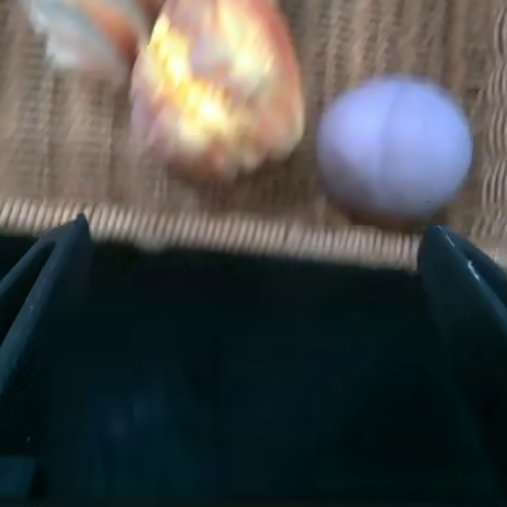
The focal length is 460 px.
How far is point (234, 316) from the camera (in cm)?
23.7
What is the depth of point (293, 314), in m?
0.243
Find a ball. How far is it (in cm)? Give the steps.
Pixel: (395, 133)
Edges: (317, 148), (472, 148)
Span in the image = 472 - 317 = 155 px
True span ≈ 6.6 cm
Distance from the camera = focal length * true span / span in the image = 460 * 6.6 / 155 = 19.6 cm
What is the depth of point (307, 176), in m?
0.240
